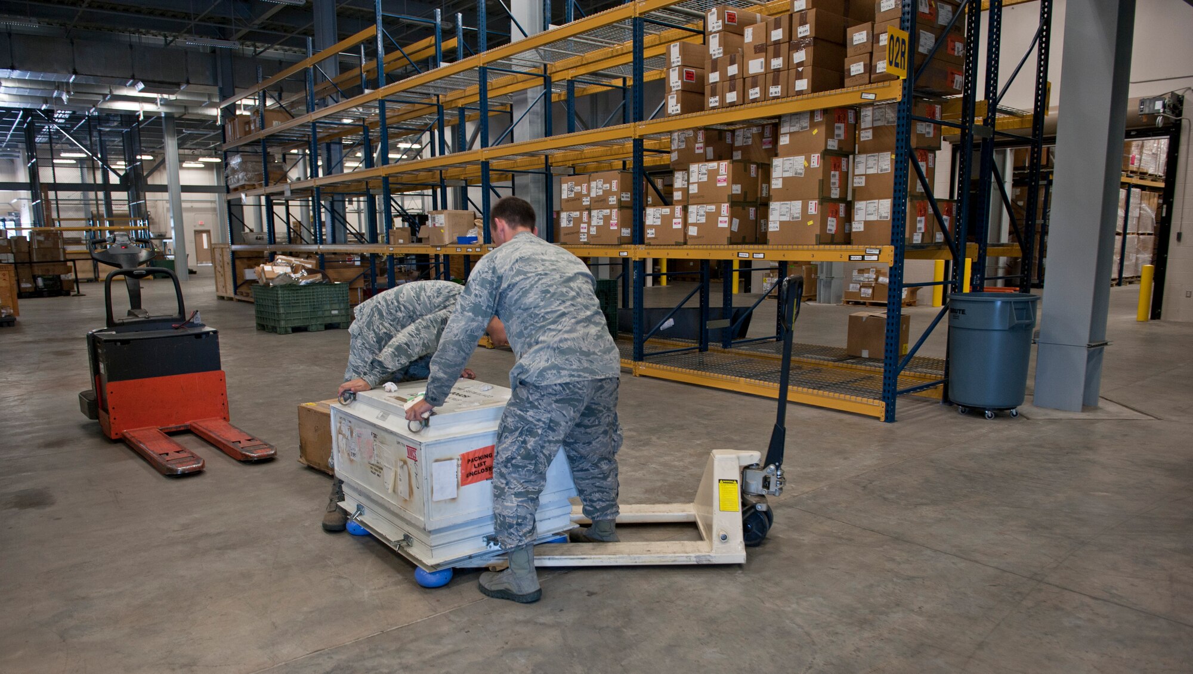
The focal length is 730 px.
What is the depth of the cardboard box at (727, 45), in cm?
694.1
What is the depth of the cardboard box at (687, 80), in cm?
747.7
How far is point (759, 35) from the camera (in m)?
6.535
